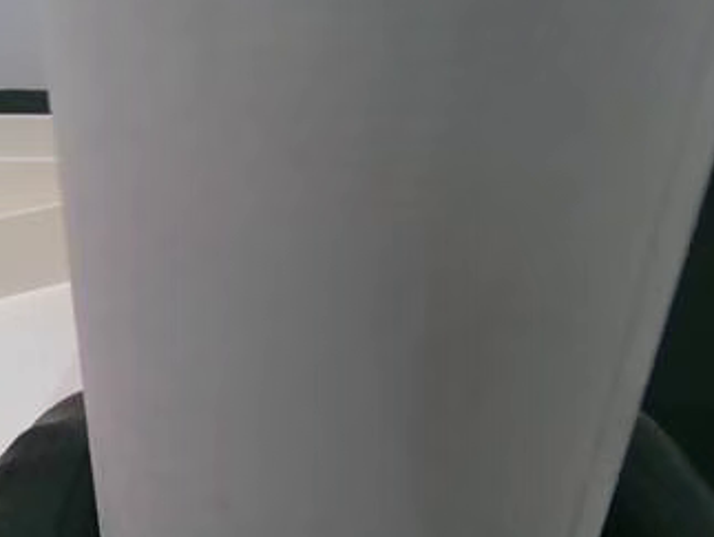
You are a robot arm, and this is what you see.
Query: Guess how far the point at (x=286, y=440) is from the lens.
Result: 0.051 metres.
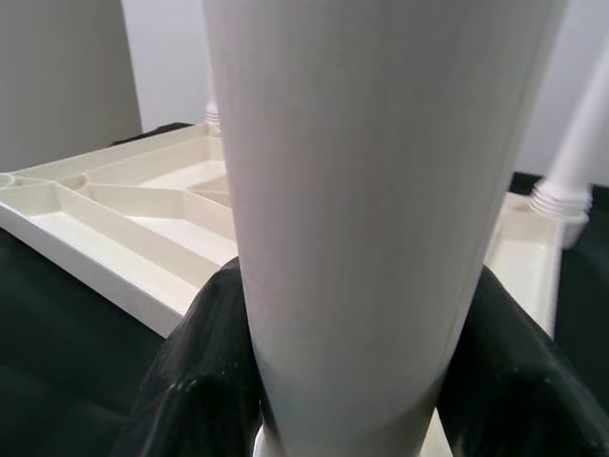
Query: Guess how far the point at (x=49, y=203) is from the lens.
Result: 0.374 metres.
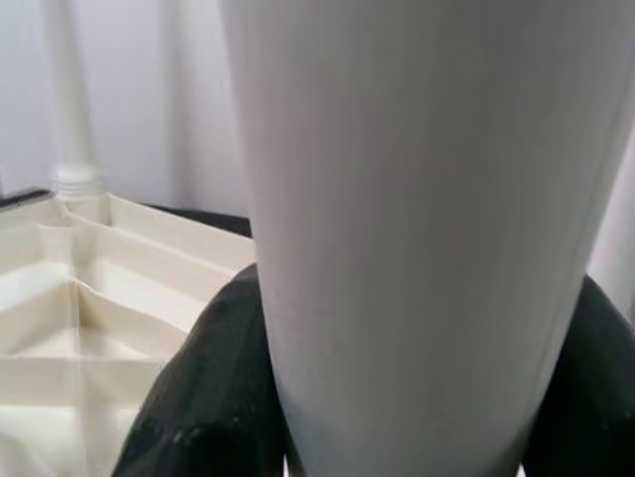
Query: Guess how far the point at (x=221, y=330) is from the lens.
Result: 0.066 metres.
